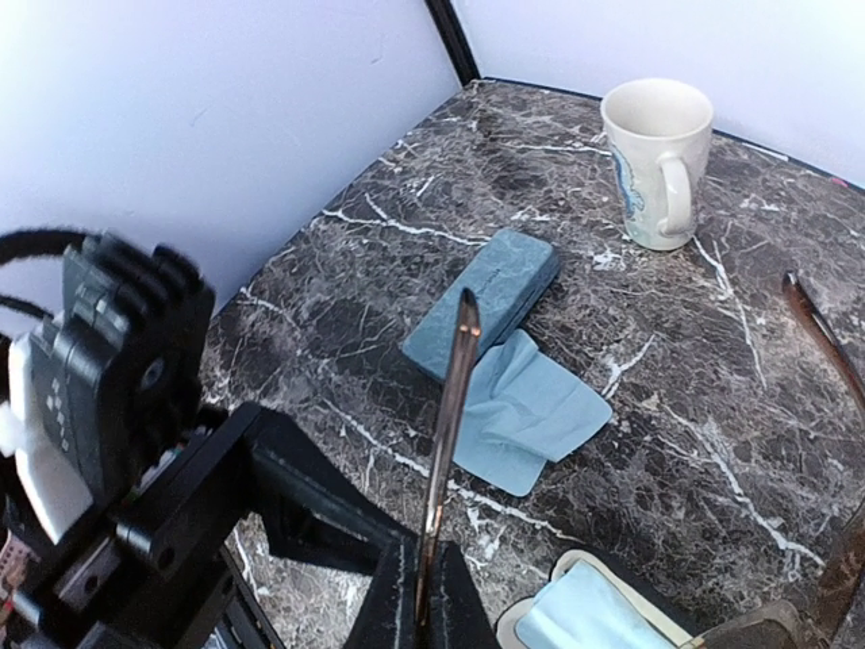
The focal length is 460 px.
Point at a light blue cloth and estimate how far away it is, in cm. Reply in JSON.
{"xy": [530, 413], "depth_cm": 36.3}
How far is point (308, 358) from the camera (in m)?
0.50
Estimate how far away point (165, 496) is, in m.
0.12
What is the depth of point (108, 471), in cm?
8.3
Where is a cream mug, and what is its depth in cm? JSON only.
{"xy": [656, 118], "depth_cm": 34.1}
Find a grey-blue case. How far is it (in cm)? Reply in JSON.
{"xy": [515, 267], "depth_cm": 41.1}
